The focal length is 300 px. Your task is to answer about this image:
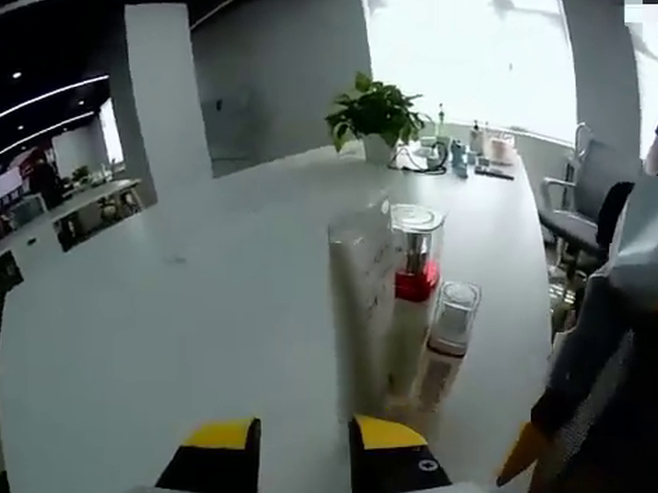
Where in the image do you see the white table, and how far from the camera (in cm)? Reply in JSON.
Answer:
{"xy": [187, 349], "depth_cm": 30.2}

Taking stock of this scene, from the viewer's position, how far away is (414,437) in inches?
3.05

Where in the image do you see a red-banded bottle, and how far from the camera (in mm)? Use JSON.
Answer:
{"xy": [415, 259], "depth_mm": 171}

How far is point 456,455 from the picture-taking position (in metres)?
0.17

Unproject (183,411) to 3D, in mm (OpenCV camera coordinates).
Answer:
(-137, 155, 224)

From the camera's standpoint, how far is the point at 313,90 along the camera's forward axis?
2.46 meters

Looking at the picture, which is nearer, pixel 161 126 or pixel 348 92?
pixel 348 92

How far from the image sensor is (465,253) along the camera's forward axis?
46.0cm

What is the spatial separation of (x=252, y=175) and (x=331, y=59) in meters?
1.81

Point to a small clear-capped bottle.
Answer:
[449,335]

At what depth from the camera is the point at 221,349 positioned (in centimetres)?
30.1

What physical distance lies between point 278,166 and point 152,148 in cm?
168.1

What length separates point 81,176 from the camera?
3.39 m

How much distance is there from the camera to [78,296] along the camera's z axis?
428mm

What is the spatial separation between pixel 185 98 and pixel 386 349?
2894mm

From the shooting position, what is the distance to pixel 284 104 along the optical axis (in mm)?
2649

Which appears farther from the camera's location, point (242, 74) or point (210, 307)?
point (242, 74)

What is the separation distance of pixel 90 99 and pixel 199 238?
536.0cm

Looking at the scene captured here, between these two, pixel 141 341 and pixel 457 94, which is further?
pixel 457 94

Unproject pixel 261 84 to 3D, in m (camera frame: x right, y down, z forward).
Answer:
(-0.633, -1.682, 2.648)

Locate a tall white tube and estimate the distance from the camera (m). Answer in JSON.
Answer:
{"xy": [362, 300], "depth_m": 0.125}
